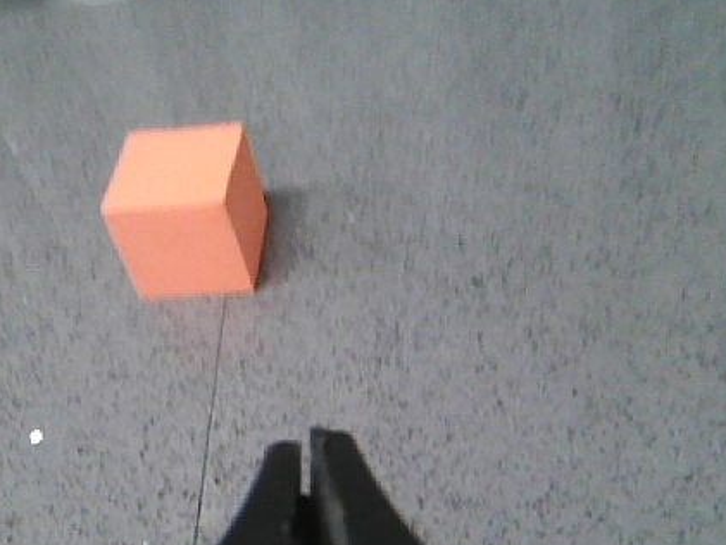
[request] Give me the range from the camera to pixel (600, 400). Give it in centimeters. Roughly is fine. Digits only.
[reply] 36
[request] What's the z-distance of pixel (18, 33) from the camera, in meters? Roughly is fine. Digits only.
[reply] 0.65
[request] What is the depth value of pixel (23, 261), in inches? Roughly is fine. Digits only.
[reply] 18
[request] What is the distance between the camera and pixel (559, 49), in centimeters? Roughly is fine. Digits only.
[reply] 54
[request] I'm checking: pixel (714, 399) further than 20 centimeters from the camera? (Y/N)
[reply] Y
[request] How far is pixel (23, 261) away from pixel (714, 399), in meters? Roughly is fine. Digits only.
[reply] 0.35
